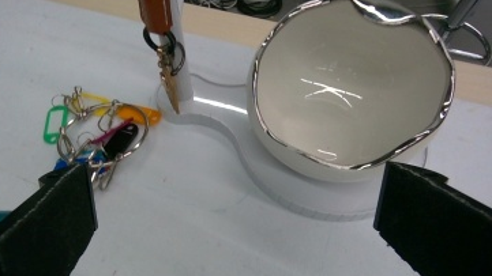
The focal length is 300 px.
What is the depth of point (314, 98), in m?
0.266
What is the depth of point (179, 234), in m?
0.247
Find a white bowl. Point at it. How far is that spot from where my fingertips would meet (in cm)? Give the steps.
Where the fingertips would meet: at (226, 178), depth ~ 11.2 cm
White bowl: at (350, 86), depth ~ 25.6 cm
Ahead = object depth - fingertip depth = 25.6 - 11.2 = 14.4 cm
Right of the fingertips ~ 12.0 cm
Down from the fingertips ~ -7.2 cm
Total distance = sqrt(ahead**2 + right**2 + down**2) = sqrt(14.4**2 + 12.0**2 + (-7.2)**2) = 20.1 cm
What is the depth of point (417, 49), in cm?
19.9
